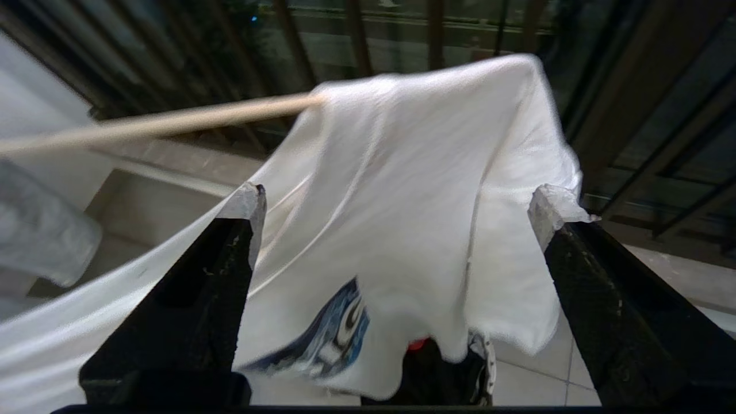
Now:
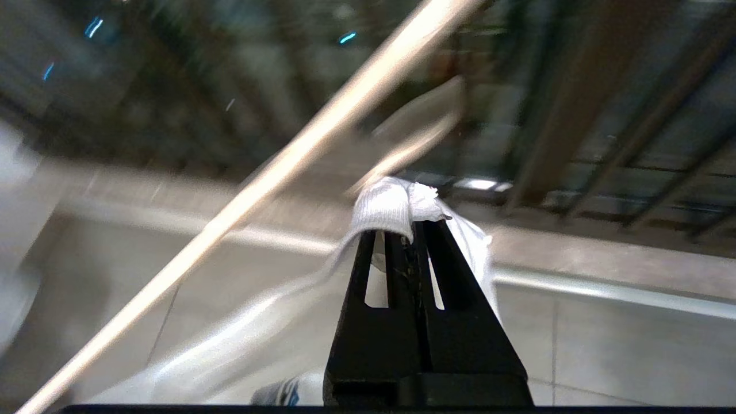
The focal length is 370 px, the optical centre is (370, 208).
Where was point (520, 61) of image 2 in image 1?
[567, 65]
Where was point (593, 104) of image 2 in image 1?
[635, 111]
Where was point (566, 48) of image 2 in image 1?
[614, 54]
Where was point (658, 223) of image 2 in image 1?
[690, 234]
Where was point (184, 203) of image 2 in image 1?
[229, 176]
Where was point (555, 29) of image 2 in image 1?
[605, 36]
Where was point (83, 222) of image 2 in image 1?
[133, 187]
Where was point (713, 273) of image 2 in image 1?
out of view
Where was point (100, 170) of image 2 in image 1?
[153, 139]
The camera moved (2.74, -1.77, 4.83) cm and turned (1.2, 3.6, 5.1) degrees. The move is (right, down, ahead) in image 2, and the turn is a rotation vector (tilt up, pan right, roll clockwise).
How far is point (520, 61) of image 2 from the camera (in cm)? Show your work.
Same point in image 1: (567, 65)
Lens distortion: small
Corrected for the turn = (567, 65) rotated by (-1.2, -3.6, -5.1) degrees = (524, 63)
Shift in x = 524 - 520 = 4 px, too small to triangulate
Estimated depth ~ 53.0 cm
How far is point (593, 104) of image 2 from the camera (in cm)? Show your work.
Same point in image 1: (635, 111)
Lens distortion: small
Corrected for the turn = (635, 111) rotated by (-1.2, -3.6, -5.1) degrees = (591, 102)
Shift in x = 591 - 593 = -2 px, too small to triangulate
Estimated depth ~ 54.2 cm
